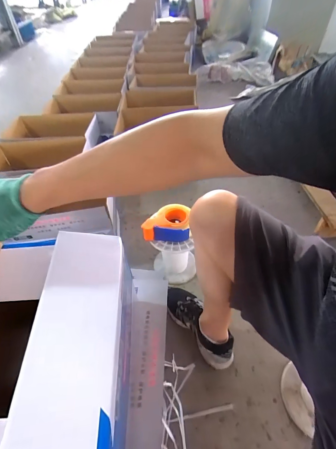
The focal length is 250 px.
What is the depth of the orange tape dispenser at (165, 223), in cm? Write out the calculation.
Edge pixels: (141, 225), (189, 225)
Physical size: about 15.7 cm
Apparent size = 189 - 141 = 48 px
Depth = focal length * physical size / apparent size = 250 * 15.7 / 48 = 81.8 cm
